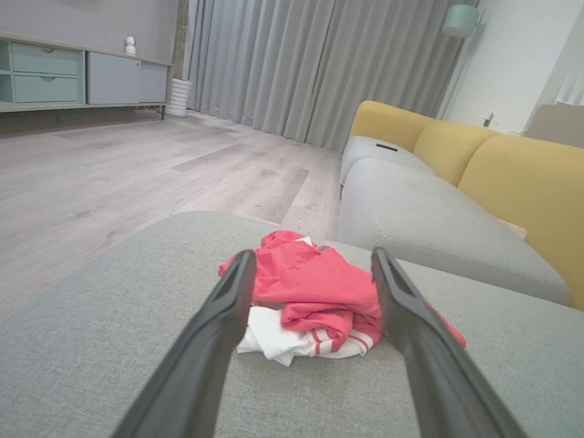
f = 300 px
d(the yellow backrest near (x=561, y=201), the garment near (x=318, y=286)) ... 1.0 metres.
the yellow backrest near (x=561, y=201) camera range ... 0.9 metres.
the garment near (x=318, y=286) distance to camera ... 0.3 metres.
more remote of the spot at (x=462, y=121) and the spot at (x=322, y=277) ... The spot at (x=462, y=121).
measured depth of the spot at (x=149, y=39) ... 2.9 metres.
